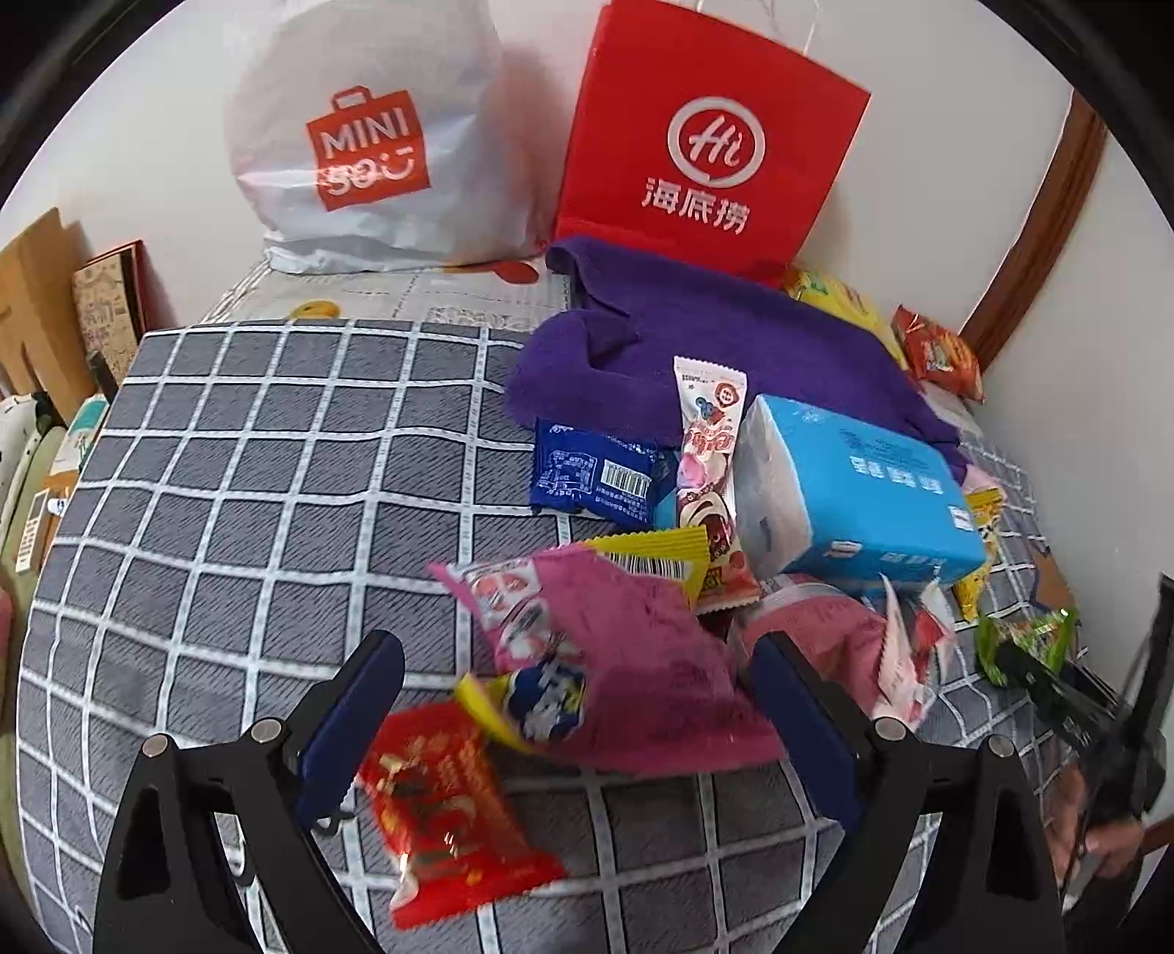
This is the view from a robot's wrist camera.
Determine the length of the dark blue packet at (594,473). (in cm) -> 5.7 cm
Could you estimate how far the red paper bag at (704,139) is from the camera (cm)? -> 26.3 cm
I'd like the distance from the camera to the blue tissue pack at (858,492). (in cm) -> 17.3 cm
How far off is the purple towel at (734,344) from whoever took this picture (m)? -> 0.332 m
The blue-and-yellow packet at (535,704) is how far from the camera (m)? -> 0.114 m
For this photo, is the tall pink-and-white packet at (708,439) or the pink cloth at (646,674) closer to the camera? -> the pink cloth
